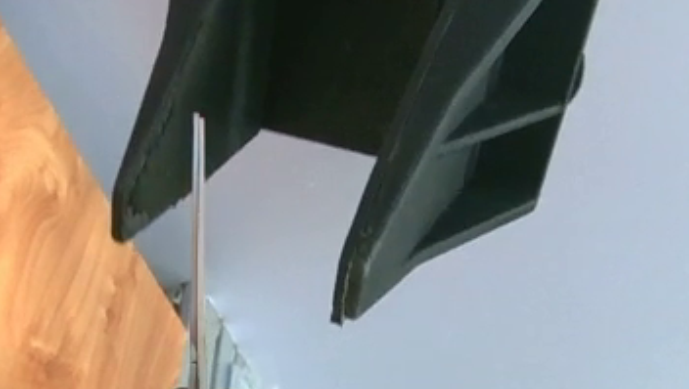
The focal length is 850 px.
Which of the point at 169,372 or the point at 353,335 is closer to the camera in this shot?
the point at 169,372

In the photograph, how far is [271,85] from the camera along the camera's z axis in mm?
214

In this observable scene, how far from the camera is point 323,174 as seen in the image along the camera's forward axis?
611 mm

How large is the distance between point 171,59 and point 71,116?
42.1cm

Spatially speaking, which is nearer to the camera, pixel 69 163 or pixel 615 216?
pixel 69 163

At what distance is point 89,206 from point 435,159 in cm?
37.1

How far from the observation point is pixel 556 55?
198mm

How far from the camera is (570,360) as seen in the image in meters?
0.697

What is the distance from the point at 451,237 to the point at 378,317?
49.4 centimetres

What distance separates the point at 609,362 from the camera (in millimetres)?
699

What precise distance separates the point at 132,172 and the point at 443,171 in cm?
6.2

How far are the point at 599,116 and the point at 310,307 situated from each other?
24.9 cm

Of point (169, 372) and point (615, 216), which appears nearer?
point (169, 372)

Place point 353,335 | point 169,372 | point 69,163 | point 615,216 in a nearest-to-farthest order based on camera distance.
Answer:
point 69,163 → point 169,372 → point 615,216 → point 353,335

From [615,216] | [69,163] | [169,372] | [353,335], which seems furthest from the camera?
[353,335]

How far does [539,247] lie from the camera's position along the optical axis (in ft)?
2.105

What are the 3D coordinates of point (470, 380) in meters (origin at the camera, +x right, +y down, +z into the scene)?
(0.102, 0.154, 0.709)

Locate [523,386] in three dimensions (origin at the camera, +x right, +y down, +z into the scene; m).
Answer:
(0.145, 0.159, 0.712)

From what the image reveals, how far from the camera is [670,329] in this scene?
0.682 meters

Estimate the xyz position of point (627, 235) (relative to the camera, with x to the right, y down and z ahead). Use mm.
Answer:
(198, 31, 639)

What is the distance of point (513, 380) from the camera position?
70.9 centimetres

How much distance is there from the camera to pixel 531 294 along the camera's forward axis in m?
0.666

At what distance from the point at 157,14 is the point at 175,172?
383 millimetres
